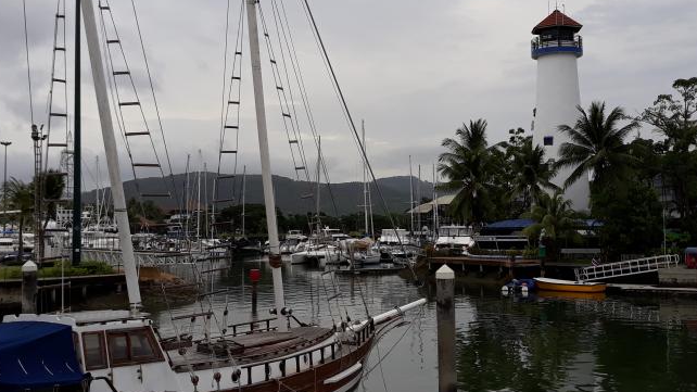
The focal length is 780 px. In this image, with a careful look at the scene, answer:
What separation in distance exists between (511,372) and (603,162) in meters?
42.9

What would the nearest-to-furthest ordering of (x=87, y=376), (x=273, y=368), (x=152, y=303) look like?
(x=87, y=376) → (x=273, y=368) → (x=152, y=303)

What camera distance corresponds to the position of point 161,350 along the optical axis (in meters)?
17.1

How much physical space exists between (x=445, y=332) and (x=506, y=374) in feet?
30.1

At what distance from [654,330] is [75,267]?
1361 inches

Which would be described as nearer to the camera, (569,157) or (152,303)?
(152,303)

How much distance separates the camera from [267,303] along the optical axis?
185 feet

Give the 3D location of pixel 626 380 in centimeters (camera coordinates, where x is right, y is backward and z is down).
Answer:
(994, -2768, 659)

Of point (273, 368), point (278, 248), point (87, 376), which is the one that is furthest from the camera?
point (278, 248)

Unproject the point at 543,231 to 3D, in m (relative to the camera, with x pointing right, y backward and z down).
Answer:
(16.46, -65.40, 3.03)

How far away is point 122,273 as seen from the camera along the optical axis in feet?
168

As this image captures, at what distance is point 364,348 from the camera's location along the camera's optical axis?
23.6 meters

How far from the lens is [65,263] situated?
169 ft

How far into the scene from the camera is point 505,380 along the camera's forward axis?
92.6ft

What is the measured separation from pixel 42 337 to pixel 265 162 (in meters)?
9.71

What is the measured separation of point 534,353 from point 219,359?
18946 millimetres

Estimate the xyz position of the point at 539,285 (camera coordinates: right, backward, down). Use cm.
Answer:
(1455, -5923, 680)

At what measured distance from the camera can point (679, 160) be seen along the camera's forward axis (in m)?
66.0

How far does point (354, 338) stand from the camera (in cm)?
2374

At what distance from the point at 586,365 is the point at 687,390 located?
507cm

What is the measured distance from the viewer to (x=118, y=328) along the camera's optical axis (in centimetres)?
1676

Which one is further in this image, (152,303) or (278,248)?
(152,303)

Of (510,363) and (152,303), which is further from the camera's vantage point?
(152,303)
